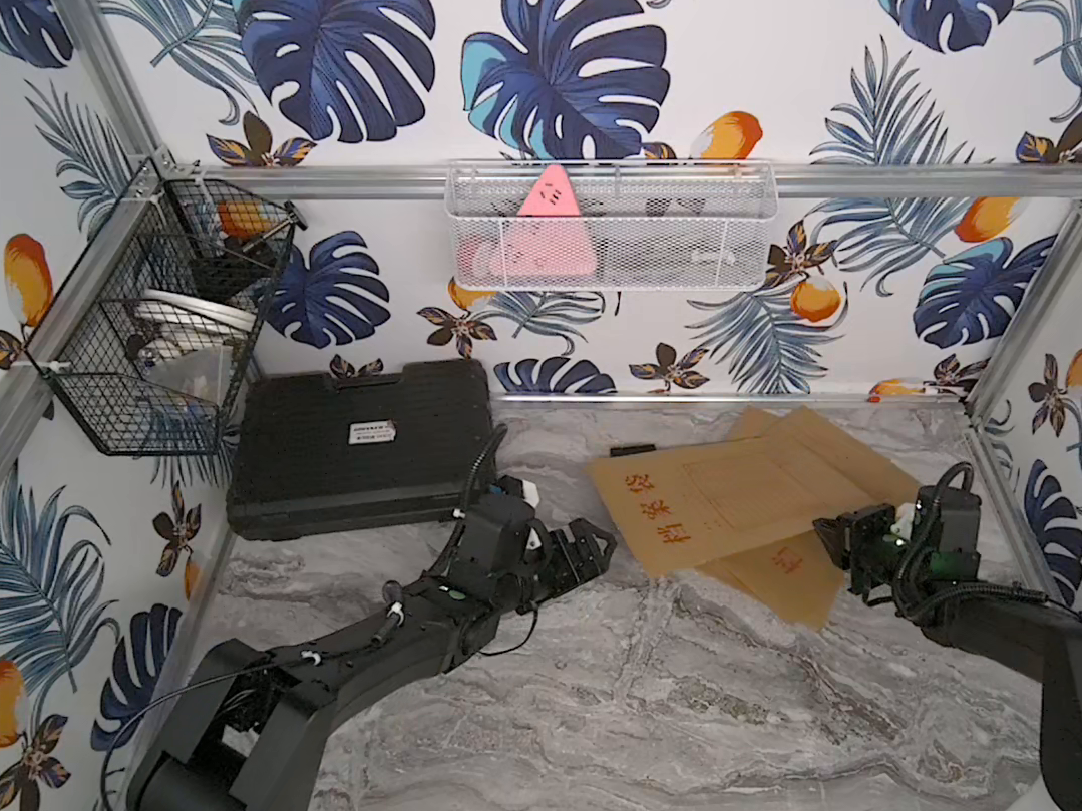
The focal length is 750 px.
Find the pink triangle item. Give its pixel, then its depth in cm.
(550, 238), 90.7 cm
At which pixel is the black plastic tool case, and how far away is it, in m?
(308, 446), 1.145 m
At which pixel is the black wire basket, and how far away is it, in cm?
(134, 347), 85.8 cm
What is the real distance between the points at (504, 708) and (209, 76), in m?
0.821
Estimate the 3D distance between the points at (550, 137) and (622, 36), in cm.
14.3
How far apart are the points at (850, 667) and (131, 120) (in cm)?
108.9
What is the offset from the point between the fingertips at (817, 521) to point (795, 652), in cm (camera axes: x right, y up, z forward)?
-3.0, -16.8, -0.5
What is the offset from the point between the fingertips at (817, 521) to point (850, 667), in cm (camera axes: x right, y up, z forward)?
3.6, -18.3, -2.1
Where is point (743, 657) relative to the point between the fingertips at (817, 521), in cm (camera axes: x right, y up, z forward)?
-9.8, -17.3, -0.8
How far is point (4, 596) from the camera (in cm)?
72.0
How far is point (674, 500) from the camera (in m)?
1.023
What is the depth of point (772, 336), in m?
1.188
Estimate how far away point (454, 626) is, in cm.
64.1
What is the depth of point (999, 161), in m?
0.953
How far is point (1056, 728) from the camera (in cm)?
51.1
